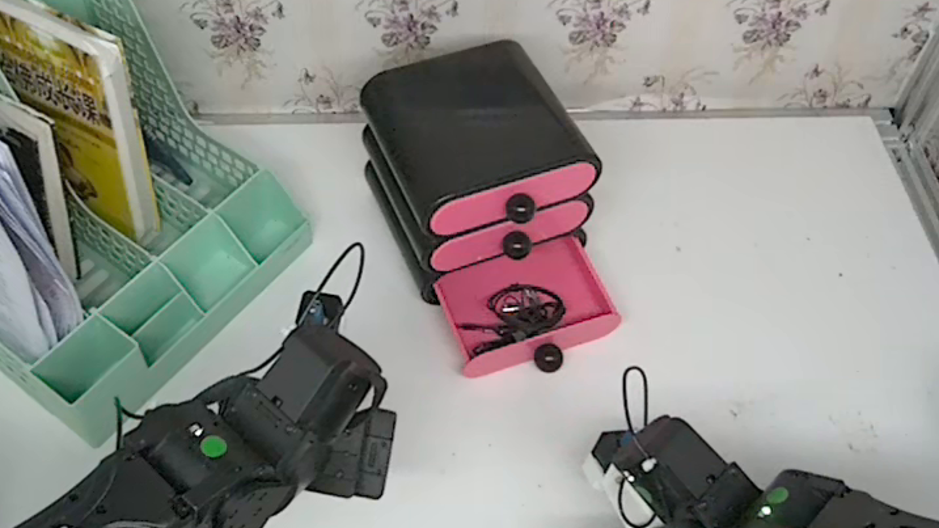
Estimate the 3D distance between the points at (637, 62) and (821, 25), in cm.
22.6
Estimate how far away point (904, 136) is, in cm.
127.7
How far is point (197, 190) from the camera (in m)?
1.157
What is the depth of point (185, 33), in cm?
117.5
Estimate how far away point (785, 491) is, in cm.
64.6
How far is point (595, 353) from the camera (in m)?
1.012
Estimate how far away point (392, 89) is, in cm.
102.6
